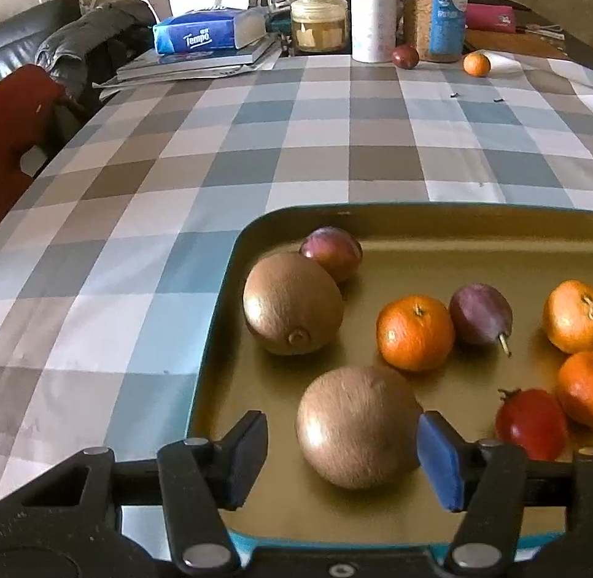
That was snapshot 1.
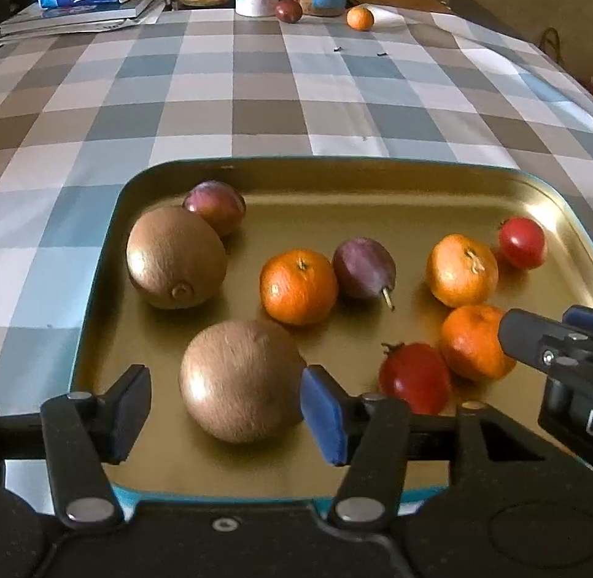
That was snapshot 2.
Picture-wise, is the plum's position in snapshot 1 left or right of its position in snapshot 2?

right

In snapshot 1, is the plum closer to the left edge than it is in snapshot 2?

no

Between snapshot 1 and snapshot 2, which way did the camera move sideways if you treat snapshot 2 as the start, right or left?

left

